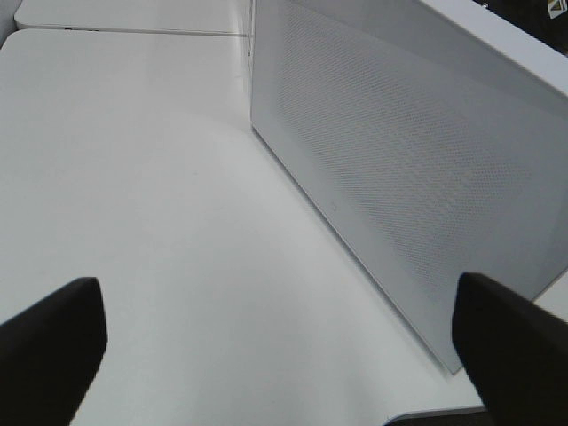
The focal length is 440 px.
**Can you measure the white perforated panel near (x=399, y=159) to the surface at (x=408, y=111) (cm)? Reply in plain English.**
Measured point to point, the white perforated panel near (x=399, y=159) and the surface at (x=408, y=111) are 3.9 centimeters apart.

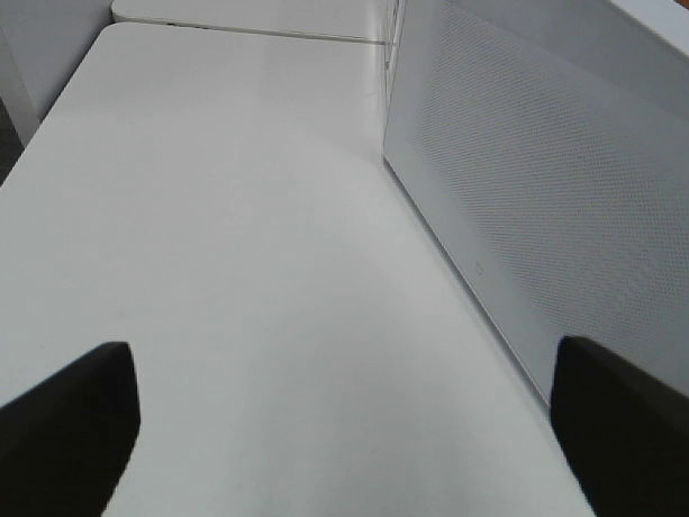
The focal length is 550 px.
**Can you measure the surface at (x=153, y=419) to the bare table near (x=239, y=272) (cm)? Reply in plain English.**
Measured point to point, the surface at (x=153, y=419) and the bare table near (x=239, y=272) are 12.8 centimeters apart.

